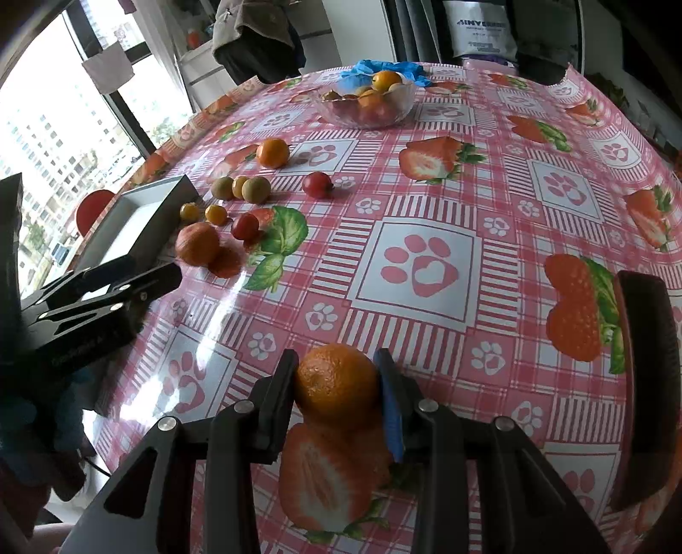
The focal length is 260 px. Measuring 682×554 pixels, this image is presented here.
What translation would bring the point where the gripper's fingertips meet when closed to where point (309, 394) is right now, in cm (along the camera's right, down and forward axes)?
(-1.1, 0.3, -3.5)

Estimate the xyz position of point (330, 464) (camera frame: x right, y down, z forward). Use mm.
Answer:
(-2, 84, 108)

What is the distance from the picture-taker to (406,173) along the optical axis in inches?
7.80

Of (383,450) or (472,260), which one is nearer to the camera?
(383,450)

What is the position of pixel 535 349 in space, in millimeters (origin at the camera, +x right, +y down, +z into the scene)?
(108, 31, 108)

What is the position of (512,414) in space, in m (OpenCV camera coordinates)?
(0.087, 0.061, 0.097)

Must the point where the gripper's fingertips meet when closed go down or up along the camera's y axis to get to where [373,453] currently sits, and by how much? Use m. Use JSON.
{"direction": "down", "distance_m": 0.040}

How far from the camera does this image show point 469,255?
14.7cm

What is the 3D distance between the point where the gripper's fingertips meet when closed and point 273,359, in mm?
41

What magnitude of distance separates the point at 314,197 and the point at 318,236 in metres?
0.041

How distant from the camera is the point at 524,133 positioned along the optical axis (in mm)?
200

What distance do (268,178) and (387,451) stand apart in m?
0.258

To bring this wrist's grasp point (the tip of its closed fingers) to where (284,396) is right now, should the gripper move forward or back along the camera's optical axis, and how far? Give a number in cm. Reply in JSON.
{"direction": "back", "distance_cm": 4.5}

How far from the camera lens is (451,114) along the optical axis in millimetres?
239

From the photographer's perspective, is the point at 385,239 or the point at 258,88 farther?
the point at 258,88

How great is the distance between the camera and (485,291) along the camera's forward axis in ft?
0.436

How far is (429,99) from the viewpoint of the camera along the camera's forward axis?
278 mm

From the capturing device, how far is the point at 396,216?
17.6cm

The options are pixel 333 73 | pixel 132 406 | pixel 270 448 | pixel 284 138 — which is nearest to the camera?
pixel 270 448

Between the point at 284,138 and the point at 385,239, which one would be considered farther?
the point at 284,138

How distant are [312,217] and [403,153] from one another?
11.0 cm

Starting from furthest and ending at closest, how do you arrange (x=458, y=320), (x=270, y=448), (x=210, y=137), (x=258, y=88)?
(x=258, y=88) > (x=210, y=137) > (x=458, y=320) > (x=270, y=448)

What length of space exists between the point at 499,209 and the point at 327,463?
197 millimetres

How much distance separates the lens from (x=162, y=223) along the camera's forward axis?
0.237 m

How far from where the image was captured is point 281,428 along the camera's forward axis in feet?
0.246

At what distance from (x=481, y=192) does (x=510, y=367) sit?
134mm

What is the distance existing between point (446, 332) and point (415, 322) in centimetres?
1.8
